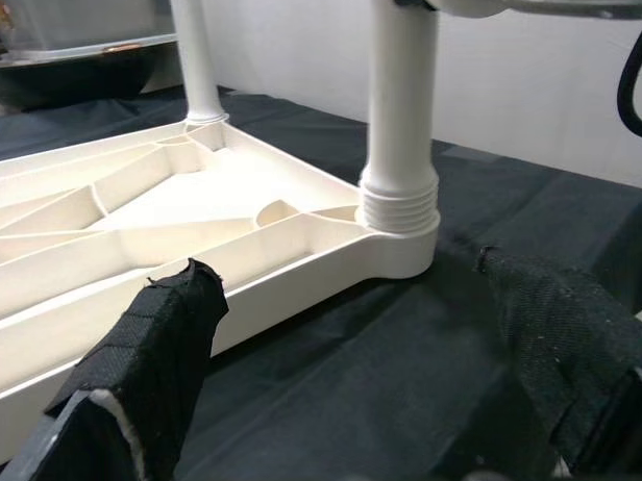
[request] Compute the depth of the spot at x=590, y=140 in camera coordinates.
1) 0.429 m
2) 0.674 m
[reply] 1) 0.429 m
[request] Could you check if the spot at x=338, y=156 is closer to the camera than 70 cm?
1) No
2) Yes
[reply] 2) Yes
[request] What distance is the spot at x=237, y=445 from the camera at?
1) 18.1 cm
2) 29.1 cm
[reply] 1) 18.1 cm
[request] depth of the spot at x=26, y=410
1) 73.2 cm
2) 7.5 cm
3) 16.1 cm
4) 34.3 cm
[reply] 3) 16.1 cm
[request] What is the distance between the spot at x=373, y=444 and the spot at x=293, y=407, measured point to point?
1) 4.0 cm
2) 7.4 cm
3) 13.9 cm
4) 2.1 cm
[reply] 1) 4.0 cm
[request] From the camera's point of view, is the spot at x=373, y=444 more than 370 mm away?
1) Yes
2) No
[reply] 2) No
